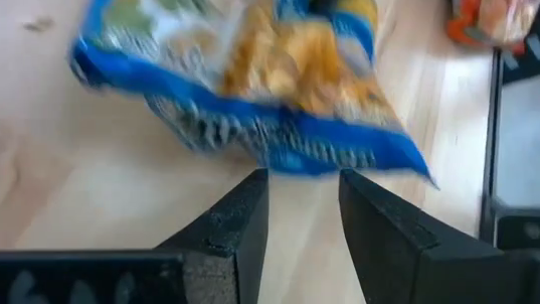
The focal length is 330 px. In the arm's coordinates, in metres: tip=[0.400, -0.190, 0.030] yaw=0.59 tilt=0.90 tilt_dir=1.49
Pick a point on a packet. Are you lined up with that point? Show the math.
Packet: at (204, 38)
Spot straight below the gripper: (305, 182)
Offset right in the picture ≈ -0.041 m
Offset up in the picture ≈ 0.038 m
Picture right, in the arm's axes = (cos(yaw), sin(yaw)) = (cos(0.59), sin(0.59)) = (0.831, 0.556)
Picture up, in the arm's axes = (-sin(yaw), cos(yaw)) = (-0.556, 0.831)
Move = offset right · picture right + offset up · picture up = -0.041 · (0.831, 0.556) + 0.038 · (-0.556, 0.831) = (-0.055, 0.009) m
Goal = tip + move = (0.400, -0.190) + (-0.055, 0.009) = (0.345, -0.181) m
Distance to move = √((-0.055)² + 0.009²) = 0.056 m
Lined up (within 0.02 m)? 0.056 ≥ 0.02, so no
